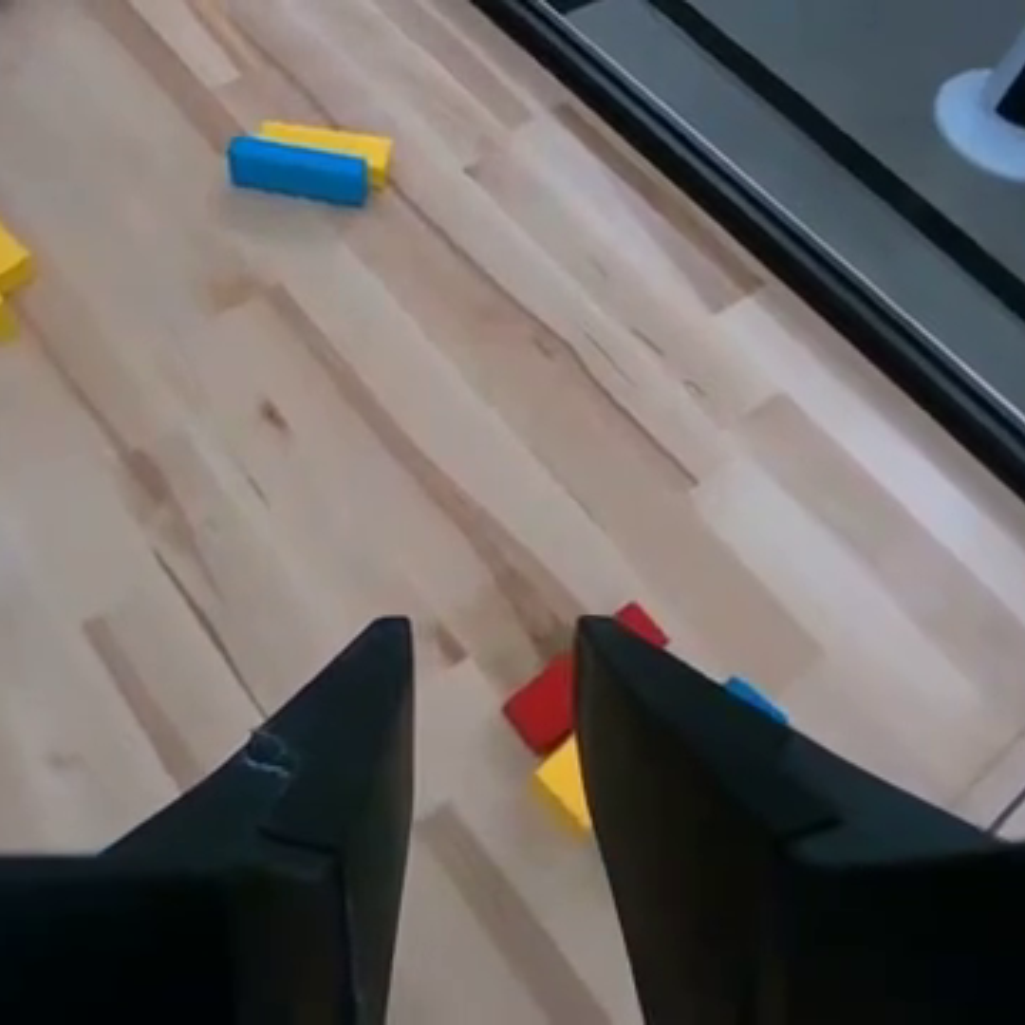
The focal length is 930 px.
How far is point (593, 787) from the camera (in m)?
0.097
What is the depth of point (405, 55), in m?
0.580
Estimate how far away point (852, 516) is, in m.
0.450
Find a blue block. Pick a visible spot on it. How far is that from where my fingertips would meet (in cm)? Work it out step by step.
Where the fingertips would meet: pixel (517, 662), depth ≈ 10.9 cm
Blue block: pixel (306, 172), depth ≈ 50.6 cm
Ahead = object depth - fingertip depth = 50.6 - 10.9 = 39.7 cm
Right of the fingertips ≈ -7.7 cm
Down from the fingertips ≈ -20.0 cm
Straight-line distance = sqrt(ahead^2 + right^2 + down^2) = sqrt(39.7^2 + (-7.7)^2 + (-20.0)^2) = 45.1 cm
